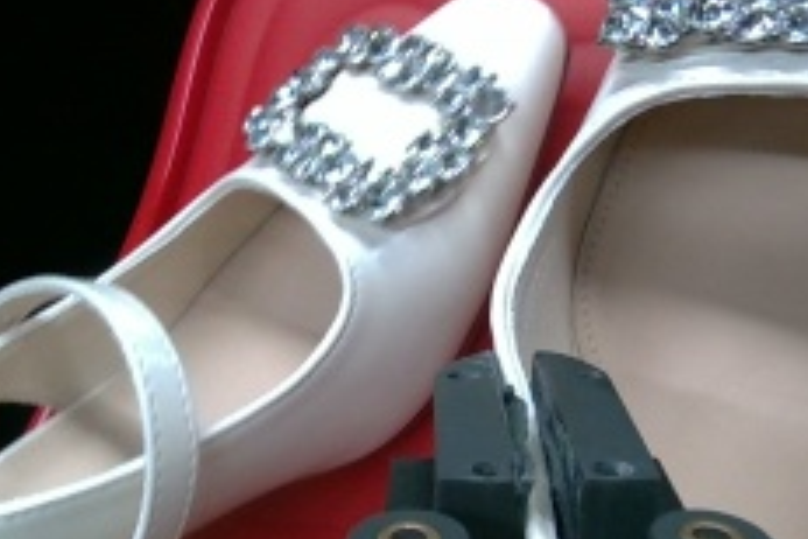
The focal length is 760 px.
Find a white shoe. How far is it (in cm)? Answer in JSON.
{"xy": [288, 313], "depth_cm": 18.6}
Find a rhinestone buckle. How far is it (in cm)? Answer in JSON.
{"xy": [376, 194], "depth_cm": 14.6}
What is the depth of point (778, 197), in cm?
14.1
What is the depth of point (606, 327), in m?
0.161
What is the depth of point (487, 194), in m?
0.154
